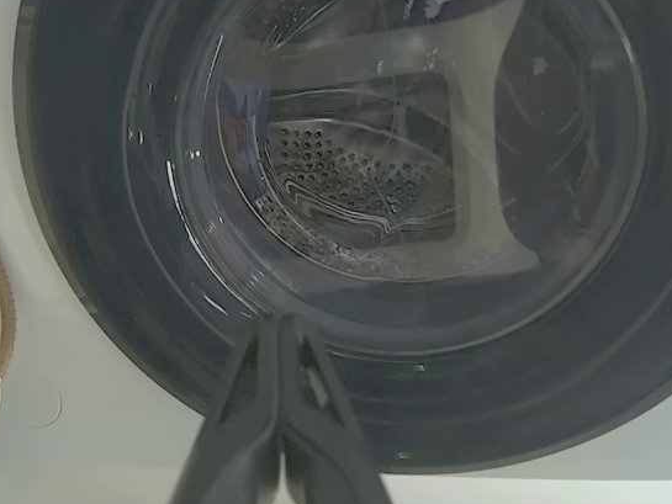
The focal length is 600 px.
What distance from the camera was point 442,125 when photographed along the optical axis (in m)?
0.39

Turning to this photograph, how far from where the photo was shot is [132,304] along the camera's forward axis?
41.4 cm

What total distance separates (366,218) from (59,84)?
0.702 feet

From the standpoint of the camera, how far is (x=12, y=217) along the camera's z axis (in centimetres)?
40.8

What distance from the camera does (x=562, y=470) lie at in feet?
1.60

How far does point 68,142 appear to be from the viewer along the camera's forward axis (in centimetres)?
36.1

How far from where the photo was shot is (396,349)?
456 millimetres

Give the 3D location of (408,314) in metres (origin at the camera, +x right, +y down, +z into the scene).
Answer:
(0.052, 0.046, 0.443)

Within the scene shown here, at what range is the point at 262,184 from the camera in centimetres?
41.5

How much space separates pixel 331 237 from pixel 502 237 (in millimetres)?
113

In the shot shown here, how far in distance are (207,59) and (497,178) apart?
0.19m

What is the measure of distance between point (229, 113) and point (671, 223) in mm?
264

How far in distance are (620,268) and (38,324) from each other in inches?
16.31

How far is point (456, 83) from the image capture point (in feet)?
1.22

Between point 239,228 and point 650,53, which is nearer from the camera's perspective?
point 650,53

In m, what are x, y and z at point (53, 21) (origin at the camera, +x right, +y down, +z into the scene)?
(-0.161, -0.133, 0.333)

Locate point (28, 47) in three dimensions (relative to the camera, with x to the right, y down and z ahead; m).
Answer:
(-0.178, -0.120, 0.336)

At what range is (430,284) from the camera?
0.43 meters

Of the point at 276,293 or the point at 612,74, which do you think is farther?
the point at 276,293

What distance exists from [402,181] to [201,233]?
142mm
